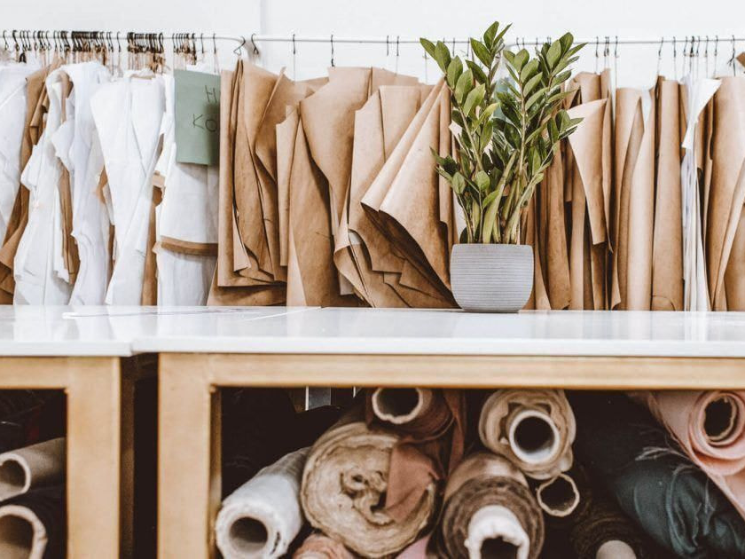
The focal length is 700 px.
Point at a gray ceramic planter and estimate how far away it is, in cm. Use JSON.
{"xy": [490, 277], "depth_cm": 162.9}
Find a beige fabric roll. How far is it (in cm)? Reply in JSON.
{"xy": [530, 430], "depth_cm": 120.0}
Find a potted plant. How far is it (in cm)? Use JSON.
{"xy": [501, 158], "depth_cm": 172.7}
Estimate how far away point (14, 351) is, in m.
0.998
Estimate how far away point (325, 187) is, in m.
2.186
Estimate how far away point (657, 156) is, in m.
2.180
